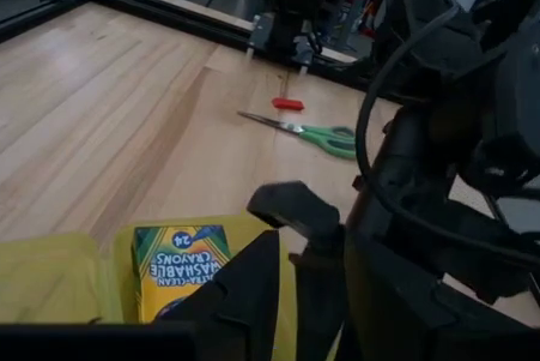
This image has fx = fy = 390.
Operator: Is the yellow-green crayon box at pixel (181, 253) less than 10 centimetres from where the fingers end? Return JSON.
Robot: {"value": false}
